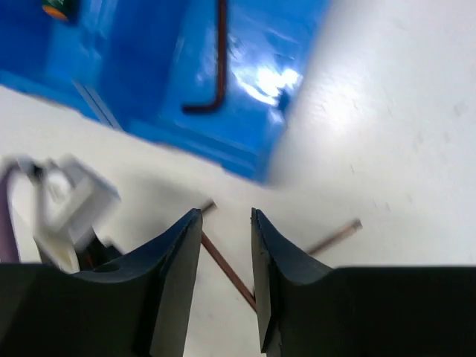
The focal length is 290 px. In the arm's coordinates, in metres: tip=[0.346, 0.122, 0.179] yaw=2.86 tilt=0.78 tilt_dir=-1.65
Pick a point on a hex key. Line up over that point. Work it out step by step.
Hex key: pixel (222, 33)
Where the gripper would land: (264, 179)
Offset right in the picture: about -0.044 m
Offset up in the picture: about 0.149 m
Picture right, in the arm's axes = (cos(yaw), sin(yaw)) = (cos(2.86), sin(2.86)) = (-0.961, 0.278)
Picture up, in the arm's axes = (-sin(yaw), cos(yaw)) = (-0.278, -0.961)
Move = offset right * picture right + offset up * picture up = -0.044 * (-0.961, 0.278) + 0.149 * (-0.278, -0.961) = (0.001, -0.155) m
Target = tip + move = (0.346, 0.122) + (0.001, -0.155) = (0.347, -0.033) m
Distance to move = sqrt(0.001^2 + (-0.155)^2) = 0.155 m
Lined up before the move (within 0.02 m)? 0.155 >= 0.02, so no
